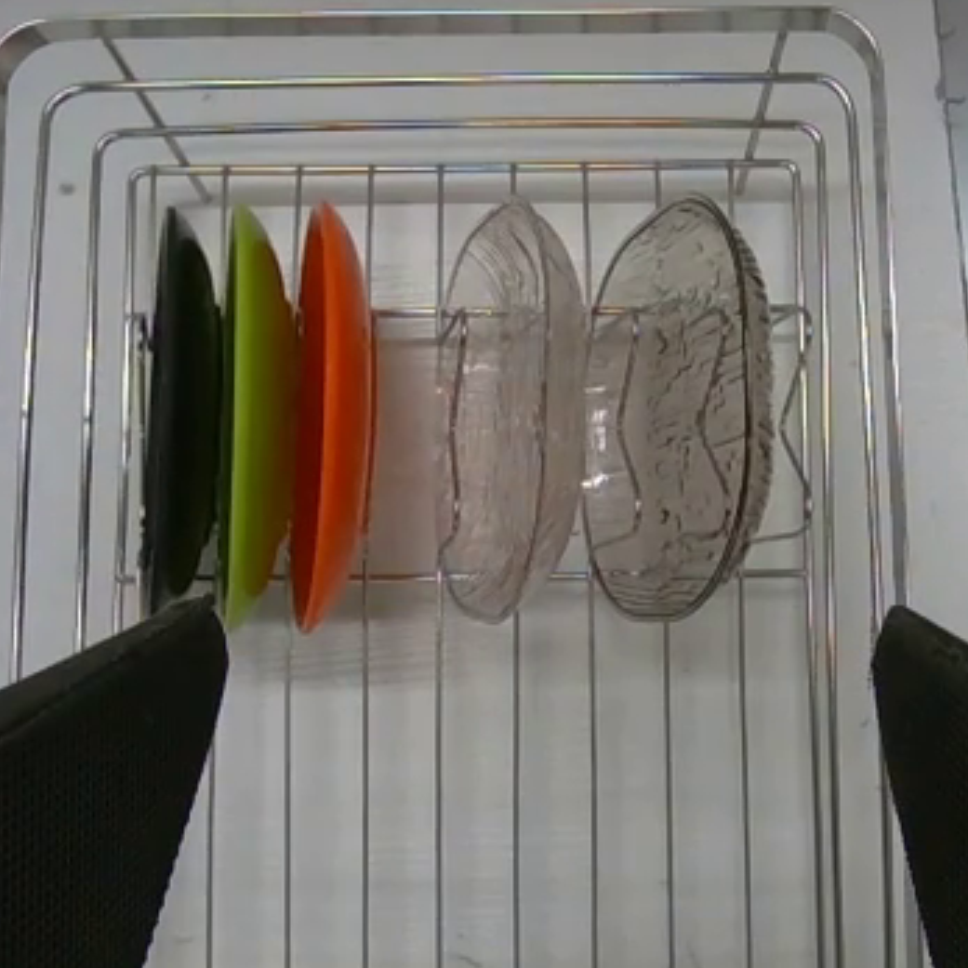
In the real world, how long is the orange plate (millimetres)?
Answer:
approx. 126 millimetres
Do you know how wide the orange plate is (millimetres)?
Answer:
approx. 21 millimetres
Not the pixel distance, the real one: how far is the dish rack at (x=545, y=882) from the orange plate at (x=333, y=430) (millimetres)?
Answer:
approx. 223 millimetres
